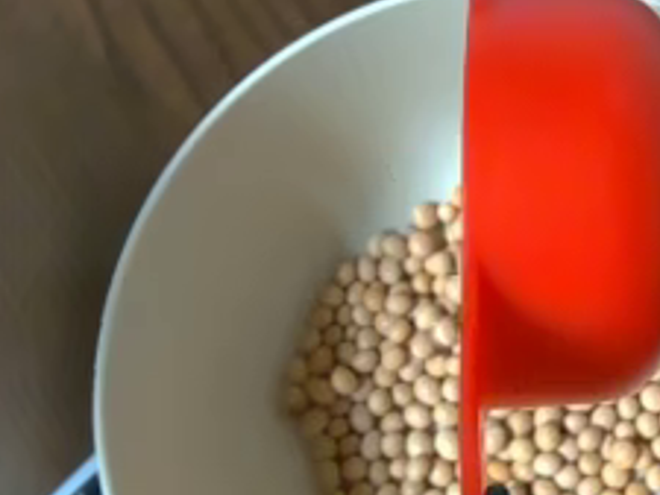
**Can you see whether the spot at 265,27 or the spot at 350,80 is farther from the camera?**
The spot at 265,27

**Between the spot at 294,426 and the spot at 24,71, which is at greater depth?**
The spot at 24,71

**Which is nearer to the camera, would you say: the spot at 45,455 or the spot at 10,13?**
The spot at 45,455

